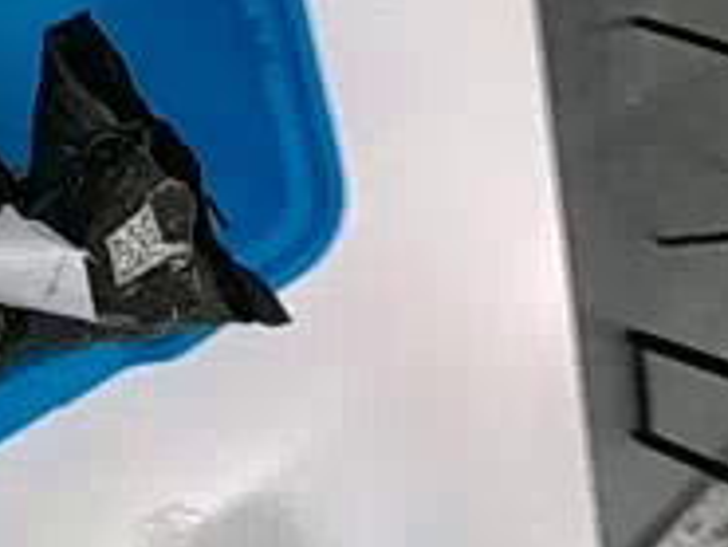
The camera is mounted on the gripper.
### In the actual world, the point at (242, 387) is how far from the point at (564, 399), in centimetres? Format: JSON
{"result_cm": 24.3}

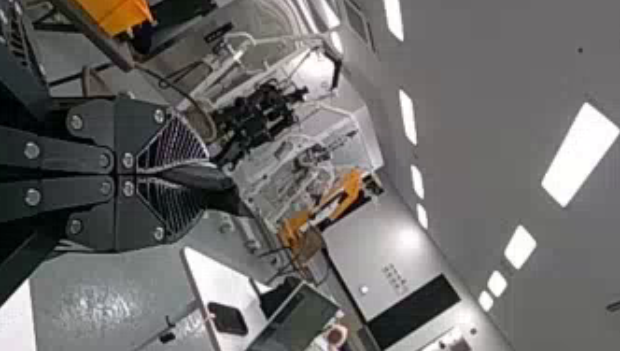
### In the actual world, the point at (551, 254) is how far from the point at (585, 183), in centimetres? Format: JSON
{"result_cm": 155.5}

